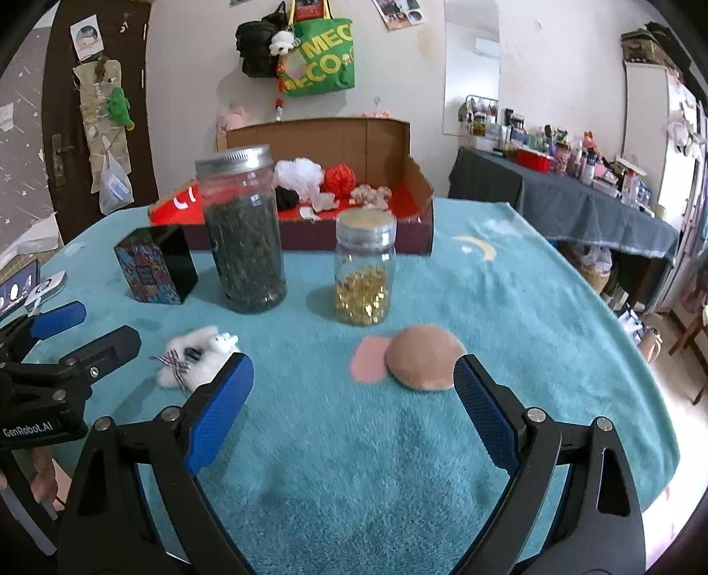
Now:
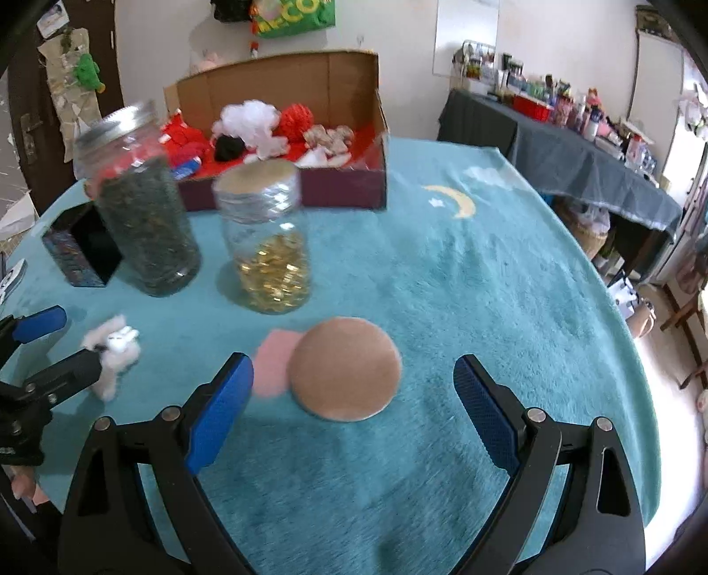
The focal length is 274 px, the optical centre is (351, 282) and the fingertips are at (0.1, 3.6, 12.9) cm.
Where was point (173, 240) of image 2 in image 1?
[273, 265]
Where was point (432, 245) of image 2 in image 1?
[470, 279]
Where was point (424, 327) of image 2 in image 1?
[474, 332]
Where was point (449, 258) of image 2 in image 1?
[483, 288]
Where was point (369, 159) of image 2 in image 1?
[421, 214]
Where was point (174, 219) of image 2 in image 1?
[277, 248]
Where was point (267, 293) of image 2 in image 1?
[361, 309]
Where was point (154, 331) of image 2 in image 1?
[252, 338]
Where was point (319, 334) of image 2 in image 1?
[407, 335]
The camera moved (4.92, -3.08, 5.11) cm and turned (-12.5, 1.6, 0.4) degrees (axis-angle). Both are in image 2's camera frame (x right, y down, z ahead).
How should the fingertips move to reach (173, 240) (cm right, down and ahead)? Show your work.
Match in image 1: (273, 265)
Lens distortion: too large to triangulate
Estimated depth ≈ 15.0 cm
Right of the camera ≈ -11.7 cm
Down from the camera ≈ -2.7 cm
Offset = (right, down, depth) − fingertips = (-11.7, -2.7, 15.0) − (0.1, 3.6, 12.9) = (-11.8, -6.3, 2.1) cm
If I closed now, would that point be between the fingertips? no
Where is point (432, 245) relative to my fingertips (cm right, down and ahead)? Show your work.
Match in image 1: (470, 279)
Lens distortion: too large to triangulate
Estimated depth ≈ 20.1 cm
Right of the camera ≈ 6.2 cm
Down from the camera ≈ -2.8 cm
Offset = (right, down, depth) − fingertips = (6.2, -2.8, 20.1) − (0.1, 3.6, 12.9) = (6.1, -6.4, 7.2) cm
If I closed now, would that point be between the fingertips? no
